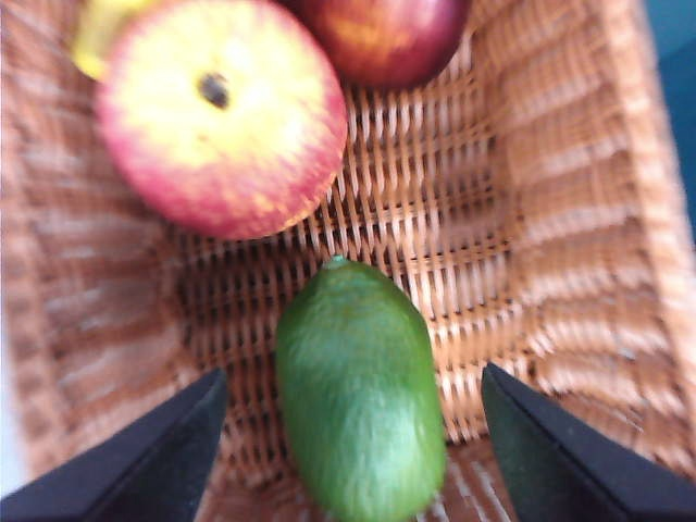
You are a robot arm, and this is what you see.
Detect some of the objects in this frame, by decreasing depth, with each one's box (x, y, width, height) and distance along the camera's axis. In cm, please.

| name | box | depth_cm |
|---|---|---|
| brown wicker basket | [2, 0, 694, 521] | 18.9 |
| yellow fruit | [71, 0, 90, 80] | 15.5 |
| red and yellow apple | [283, 0, 188, 88] | 14.9 |
| green avocado | [276, 257, 170, 265] | 13.8 |
| red and yellow apple | [96, 0, 251, 239] | 12.7 |

